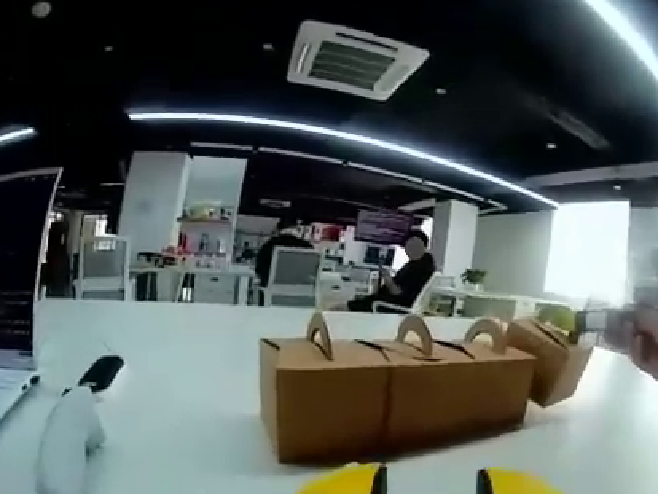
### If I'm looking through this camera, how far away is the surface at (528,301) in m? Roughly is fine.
Roughly 3.8m from the viewpoint.

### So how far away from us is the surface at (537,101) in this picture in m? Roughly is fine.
Around 2.5m.

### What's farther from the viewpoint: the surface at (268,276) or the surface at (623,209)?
My answer is the surface at (623,209).

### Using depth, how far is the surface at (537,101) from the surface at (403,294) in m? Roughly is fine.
Estimated: 2.2m.

